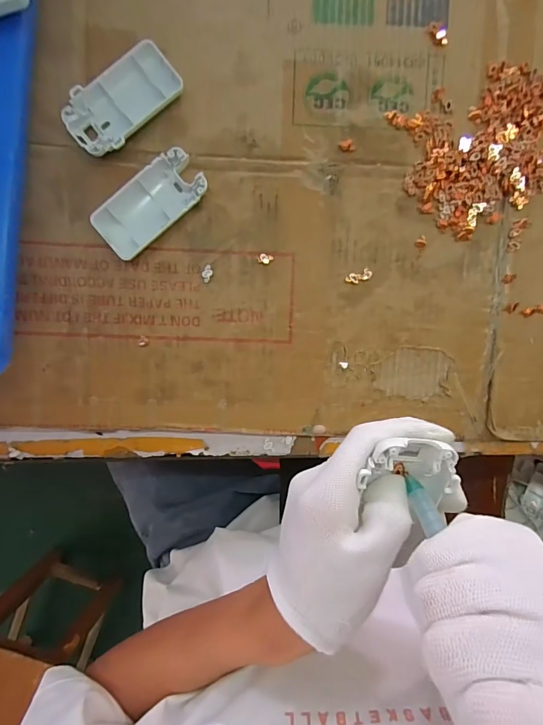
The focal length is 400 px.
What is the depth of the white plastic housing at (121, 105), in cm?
33.0
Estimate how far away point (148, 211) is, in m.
0.328
